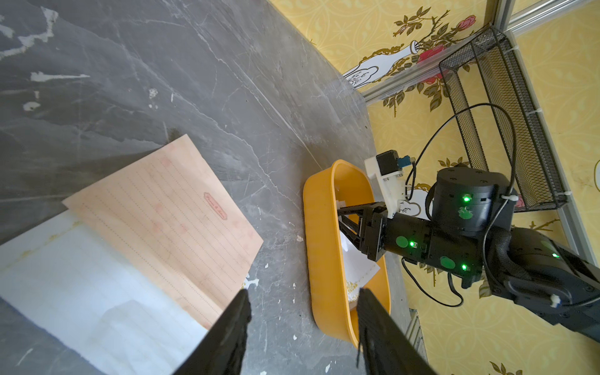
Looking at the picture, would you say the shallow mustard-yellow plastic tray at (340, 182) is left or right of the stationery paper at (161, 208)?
right
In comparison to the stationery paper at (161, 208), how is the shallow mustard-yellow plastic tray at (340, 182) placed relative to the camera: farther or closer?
farther
